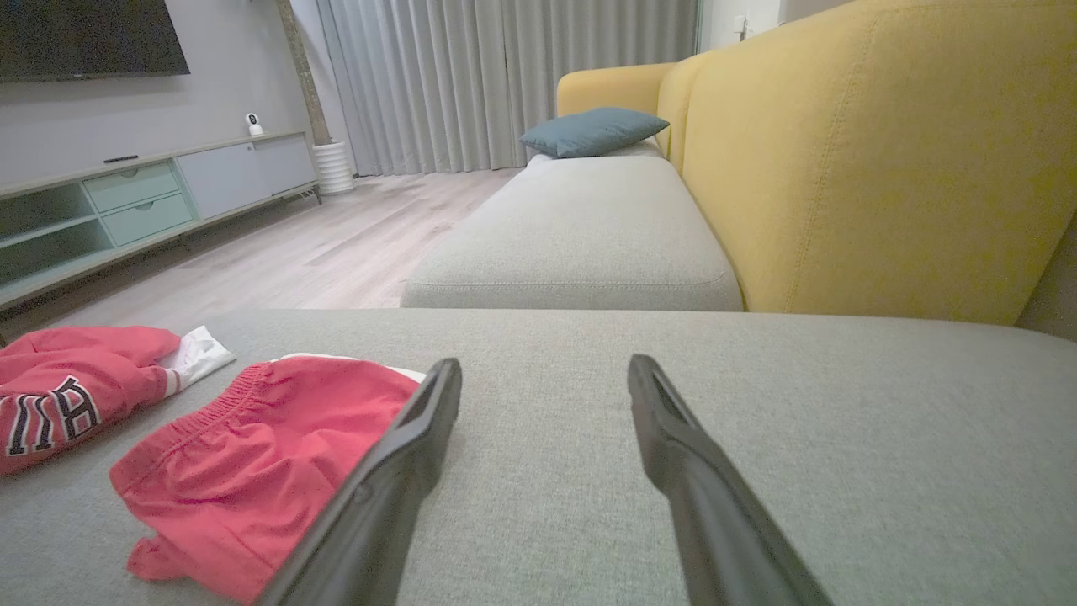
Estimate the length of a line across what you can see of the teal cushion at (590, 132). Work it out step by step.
Physical size ≈ 50.9 cm
Edges: (532, 147), (657, 117)
Size in pixels = √((657 - 532)² + (147 - 117)²) = 129 px
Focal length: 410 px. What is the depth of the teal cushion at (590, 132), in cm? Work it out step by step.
Distance = focal length × physical size / size in pixels = 410 × 50.9 / 129 = 161.8 cm
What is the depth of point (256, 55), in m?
2.732
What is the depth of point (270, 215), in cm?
284.7
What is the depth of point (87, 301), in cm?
171.0
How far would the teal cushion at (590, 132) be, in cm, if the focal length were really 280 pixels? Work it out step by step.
Distance = focal length × physical size / size in pixels = 280 × 50.9 / 129 = 110.5 cm
